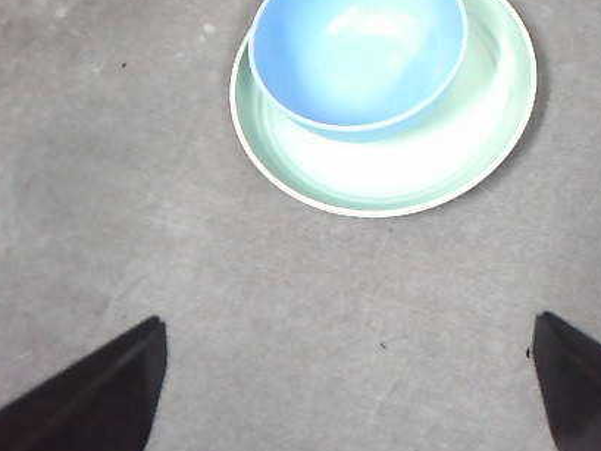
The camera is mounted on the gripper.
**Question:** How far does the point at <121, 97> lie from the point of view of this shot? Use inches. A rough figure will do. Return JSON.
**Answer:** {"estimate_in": 19}

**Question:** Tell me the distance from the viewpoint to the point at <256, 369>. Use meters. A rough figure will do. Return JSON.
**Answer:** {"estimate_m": 0.40}

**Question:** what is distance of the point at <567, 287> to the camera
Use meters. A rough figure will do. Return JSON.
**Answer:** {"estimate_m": 0.38}

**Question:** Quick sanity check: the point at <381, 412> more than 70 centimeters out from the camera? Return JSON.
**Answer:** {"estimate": false}

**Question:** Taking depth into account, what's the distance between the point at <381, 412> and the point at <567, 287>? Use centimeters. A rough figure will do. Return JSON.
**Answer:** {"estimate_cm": 13}

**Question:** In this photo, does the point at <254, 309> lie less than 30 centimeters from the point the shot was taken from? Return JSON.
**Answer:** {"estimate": false}

